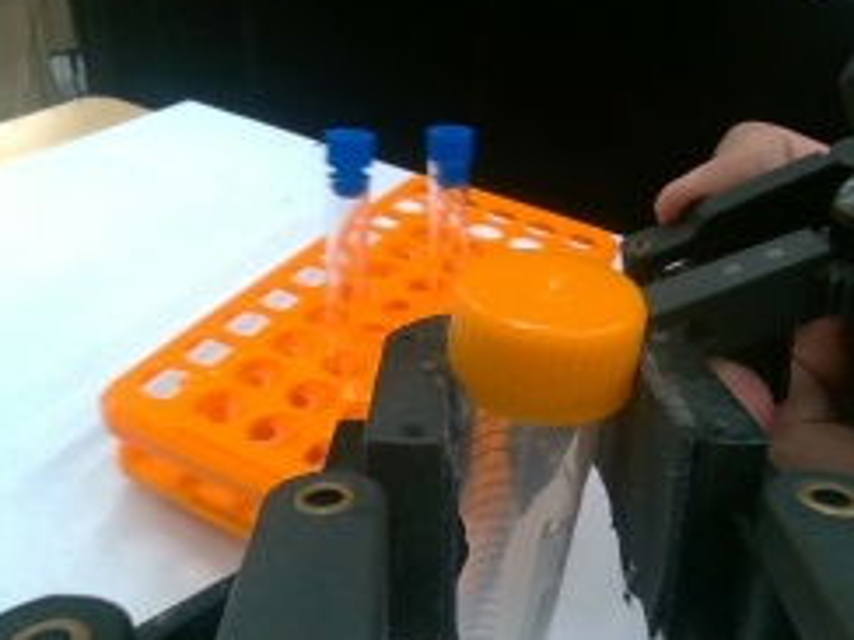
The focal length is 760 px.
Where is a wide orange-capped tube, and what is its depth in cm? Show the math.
Pixel: (547, 309)
Opposite edges: (453, 319), (638, 356)
Apparent size = √((638 - 453)² + (356 - 319)²) = 189 px
Physical size ≈ 2.2 cm
Depth = focal length × physical size / apparent size = 760 × 2.2 / 189 = 8.8 cm
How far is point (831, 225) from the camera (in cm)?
17.6
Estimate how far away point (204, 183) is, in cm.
49.3
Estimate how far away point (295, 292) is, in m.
0.319
